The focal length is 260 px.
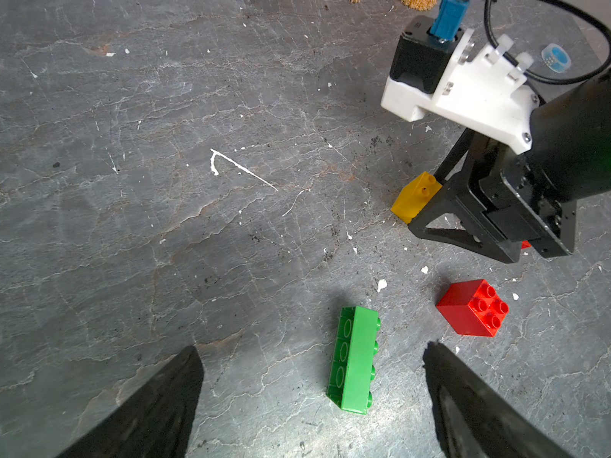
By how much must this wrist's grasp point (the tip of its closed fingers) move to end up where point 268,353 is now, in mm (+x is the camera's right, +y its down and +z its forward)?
(-31, 41, 102)

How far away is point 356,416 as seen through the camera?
0.20m

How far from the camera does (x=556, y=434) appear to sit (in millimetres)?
235

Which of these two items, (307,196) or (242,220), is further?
(307,196)

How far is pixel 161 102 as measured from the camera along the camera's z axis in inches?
9.32

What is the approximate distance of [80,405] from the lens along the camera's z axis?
16.7 cm

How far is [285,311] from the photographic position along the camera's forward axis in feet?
0.69

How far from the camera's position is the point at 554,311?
0.28m

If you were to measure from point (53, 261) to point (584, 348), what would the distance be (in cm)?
49.5

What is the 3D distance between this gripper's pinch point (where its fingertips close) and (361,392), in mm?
104

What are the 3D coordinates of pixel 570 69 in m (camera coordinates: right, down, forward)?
(0.494, -0.278, 0.447)

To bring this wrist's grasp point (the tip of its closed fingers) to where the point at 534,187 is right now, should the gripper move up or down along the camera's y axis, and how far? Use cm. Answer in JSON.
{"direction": "up", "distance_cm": 7.0}

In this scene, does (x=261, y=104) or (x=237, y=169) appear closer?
(x=237, y=169)

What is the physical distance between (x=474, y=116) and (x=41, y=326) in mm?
297

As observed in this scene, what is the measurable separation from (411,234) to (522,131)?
0.439 ft

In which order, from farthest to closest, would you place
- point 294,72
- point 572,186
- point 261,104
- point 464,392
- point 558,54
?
1. point 558,54
2. point 294,72
3. point 261,104
4. point 572,186
5. point 464,392

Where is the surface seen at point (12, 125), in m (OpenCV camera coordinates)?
(-0.226, -0.075, 0.202)

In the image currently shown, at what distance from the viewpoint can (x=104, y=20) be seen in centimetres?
24.7

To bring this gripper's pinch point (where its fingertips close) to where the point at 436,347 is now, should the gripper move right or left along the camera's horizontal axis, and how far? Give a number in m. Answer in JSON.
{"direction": "right", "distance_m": 0.042}

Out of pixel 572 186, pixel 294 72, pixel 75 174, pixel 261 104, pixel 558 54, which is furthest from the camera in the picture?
pixel 558 54

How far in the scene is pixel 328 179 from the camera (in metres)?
0.26

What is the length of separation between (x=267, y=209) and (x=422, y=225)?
0.14 m

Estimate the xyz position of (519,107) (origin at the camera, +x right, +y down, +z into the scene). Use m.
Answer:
(0.125, -0.067, 0.143)

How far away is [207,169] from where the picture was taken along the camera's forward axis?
0.23 metres

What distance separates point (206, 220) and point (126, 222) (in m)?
0.06

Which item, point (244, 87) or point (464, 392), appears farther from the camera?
point (244, 87)

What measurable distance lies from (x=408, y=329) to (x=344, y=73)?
275 millimetres
